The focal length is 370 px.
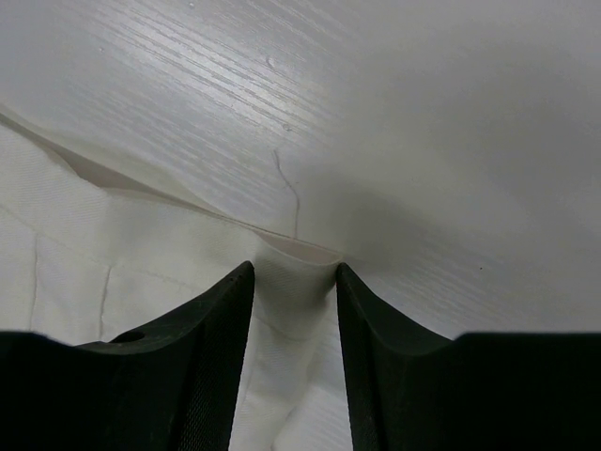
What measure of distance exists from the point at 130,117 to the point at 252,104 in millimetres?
51

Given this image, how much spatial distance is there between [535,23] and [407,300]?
0.107 meters

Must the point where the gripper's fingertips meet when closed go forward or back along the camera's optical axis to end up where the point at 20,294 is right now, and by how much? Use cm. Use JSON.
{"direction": "forward", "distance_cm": 2.2}

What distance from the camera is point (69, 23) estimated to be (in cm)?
13.8

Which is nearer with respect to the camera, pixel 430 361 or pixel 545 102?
pixel 430 361

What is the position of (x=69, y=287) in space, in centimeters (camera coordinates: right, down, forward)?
(-10.6, 2.8, 16.2)

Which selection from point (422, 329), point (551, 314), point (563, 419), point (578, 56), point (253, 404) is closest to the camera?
point (563, 419)

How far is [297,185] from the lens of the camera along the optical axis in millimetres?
144

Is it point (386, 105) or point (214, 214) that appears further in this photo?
point (214, 214)

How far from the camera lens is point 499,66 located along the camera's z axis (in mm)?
123

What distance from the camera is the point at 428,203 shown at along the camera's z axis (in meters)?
0.139

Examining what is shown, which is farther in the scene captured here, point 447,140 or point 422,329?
point 447,140

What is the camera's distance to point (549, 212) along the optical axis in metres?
0.134

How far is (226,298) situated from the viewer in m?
0.103

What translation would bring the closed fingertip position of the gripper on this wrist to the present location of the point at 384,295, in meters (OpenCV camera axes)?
(0.037, 0.011, 0.004)

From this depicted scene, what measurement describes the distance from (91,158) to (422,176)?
0.440 feet

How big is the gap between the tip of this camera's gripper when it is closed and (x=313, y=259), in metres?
0.009

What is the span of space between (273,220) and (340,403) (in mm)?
94

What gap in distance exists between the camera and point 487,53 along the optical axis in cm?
12.2

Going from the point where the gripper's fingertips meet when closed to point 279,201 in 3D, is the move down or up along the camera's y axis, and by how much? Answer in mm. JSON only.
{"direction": "up", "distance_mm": 28}

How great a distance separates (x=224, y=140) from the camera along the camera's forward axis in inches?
5.63

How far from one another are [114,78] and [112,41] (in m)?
0.013

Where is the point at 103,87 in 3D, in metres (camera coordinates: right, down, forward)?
(-0.081, -0.053, 0.143)

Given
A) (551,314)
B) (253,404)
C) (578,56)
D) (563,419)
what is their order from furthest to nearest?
1. (253,404)
2. (551,314)
3. (578,56)
4. (563,419)

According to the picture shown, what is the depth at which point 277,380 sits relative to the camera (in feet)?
0.536

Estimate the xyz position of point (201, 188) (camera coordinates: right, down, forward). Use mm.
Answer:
(-44, -14, 150)

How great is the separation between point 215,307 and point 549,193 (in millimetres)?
122
